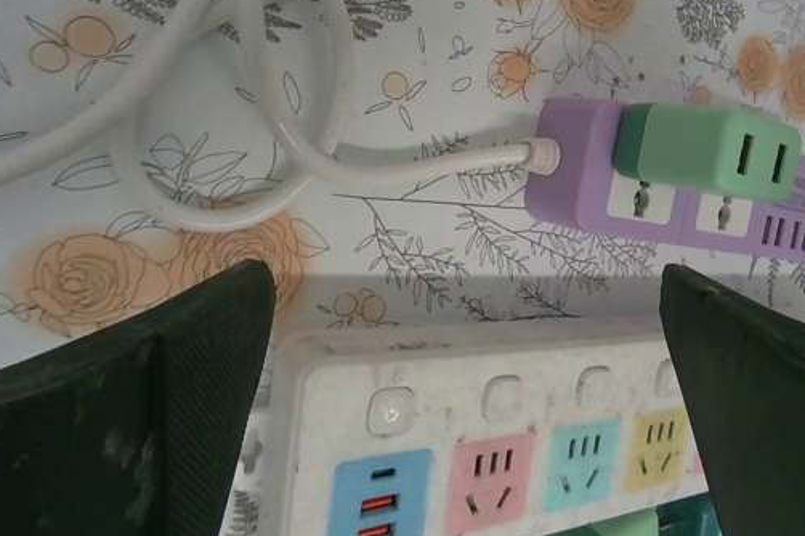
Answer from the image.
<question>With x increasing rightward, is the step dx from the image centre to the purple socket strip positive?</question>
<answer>Yes.</answer>
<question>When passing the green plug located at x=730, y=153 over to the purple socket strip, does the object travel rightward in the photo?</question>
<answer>No.</answer>
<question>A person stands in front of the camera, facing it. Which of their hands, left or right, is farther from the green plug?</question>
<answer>Right.</answer>
